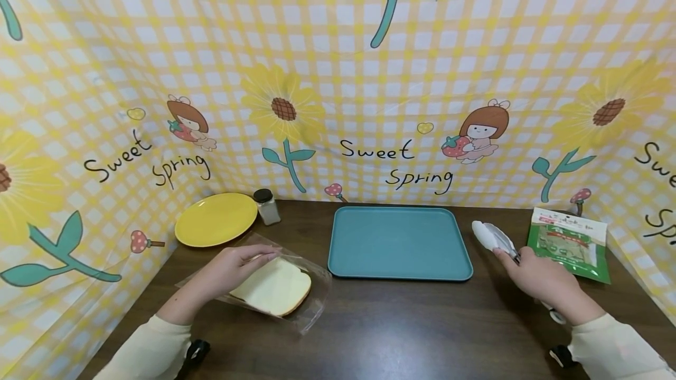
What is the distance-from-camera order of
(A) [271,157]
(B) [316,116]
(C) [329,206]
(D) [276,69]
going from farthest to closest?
(C) [329,206] → (A) [271,157] → (B) [316,116] → (D) [276,69]

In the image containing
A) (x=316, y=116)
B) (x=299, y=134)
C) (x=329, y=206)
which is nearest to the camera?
(x=316, y=116)

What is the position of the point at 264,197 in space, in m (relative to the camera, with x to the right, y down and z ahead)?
(-0.203, 0.019, 0.621)

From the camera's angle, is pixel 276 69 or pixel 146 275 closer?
pixel 276 69

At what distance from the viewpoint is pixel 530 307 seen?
49.1 cm

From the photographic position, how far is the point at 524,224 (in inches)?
25.31

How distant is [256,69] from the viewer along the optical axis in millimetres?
480

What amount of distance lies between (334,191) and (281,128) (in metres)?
0.232

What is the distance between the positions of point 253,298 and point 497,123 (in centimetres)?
60.1

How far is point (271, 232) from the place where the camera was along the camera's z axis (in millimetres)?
660

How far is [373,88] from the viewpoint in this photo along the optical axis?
458mm

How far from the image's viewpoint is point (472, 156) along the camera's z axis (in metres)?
0.571

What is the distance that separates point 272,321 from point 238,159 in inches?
15.84

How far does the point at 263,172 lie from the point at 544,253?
0.686 metres

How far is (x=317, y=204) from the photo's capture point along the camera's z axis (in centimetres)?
74.7

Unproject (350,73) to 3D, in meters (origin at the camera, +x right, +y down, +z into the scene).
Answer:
(0.002, -0.220, 0.436)

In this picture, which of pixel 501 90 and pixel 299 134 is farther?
pixel 299 134

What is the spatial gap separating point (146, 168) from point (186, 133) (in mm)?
121

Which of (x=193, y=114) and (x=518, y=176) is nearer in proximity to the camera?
(x=193, y=114)

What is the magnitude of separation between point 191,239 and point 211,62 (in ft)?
1.409

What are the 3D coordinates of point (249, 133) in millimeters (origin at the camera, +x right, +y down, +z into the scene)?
(-225, -145, 587)

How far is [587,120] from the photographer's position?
0.494 metres

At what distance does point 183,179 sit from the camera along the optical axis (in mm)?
689
